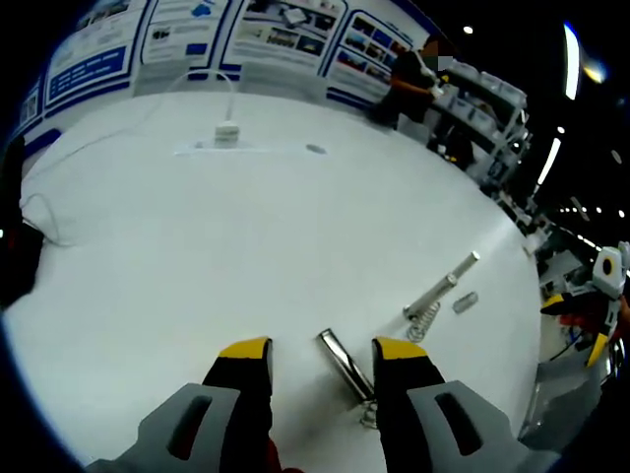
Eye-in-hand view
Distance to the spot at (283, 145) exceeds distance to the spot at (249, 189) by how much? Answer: It's 11.8 cm deeper.
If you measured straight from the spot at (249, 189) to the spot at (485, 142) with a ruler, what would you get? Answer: Just about 260.5 cm.
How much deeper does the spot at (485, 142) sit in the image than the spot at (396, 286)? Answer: It's 138.7 cm deeper.
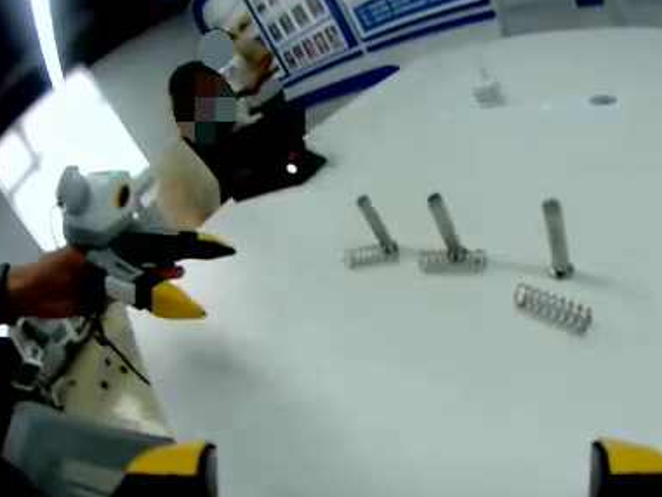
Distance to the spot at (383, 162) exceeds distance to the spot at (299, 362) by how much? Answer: It's 21.9 cm deeper.
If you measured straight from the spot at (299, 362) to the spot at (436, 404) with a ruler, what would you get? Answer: Just about 12.4 cm.
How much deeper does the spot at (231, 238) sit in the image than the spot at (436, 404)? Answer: It's 39.3 cm deeper.
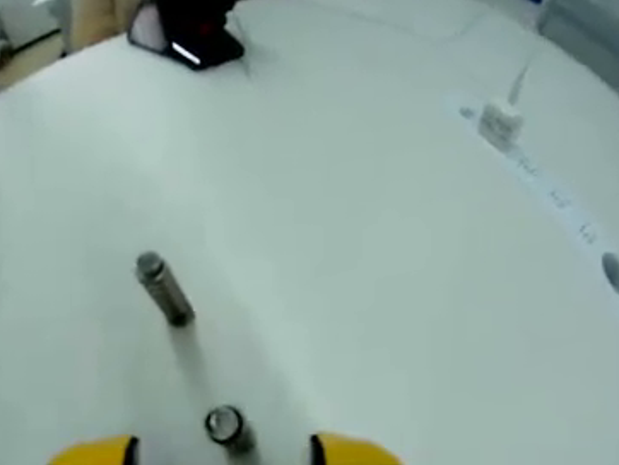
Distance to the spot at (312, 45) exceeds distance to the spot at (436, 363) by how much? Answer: It's 23.8 cm deeper.
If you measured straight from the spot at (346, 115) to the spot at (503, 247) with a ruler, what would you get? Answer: Just about 17.5 cm.
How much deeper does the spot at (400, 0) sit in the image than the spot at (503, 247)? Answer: It's 37.4 cm deeper.
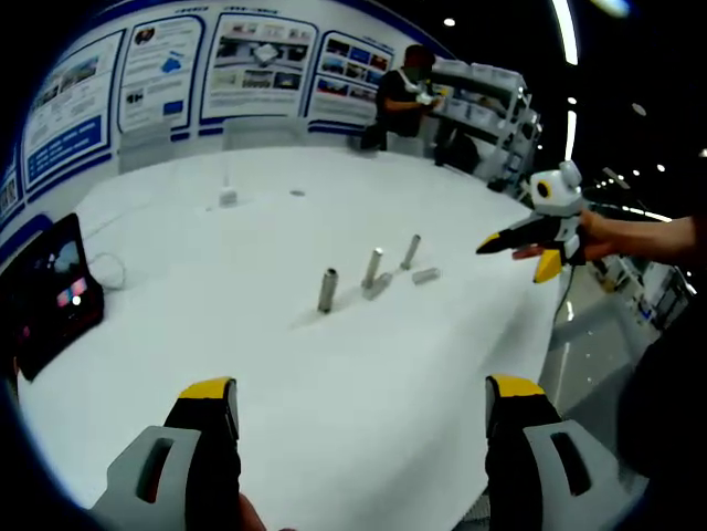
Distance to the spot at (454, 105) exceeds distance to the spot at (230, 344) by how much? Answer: It's 180.0 cm deeper.
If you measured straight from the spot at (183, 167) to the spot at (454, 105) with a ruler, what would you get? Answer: Just about 268.3 cm.
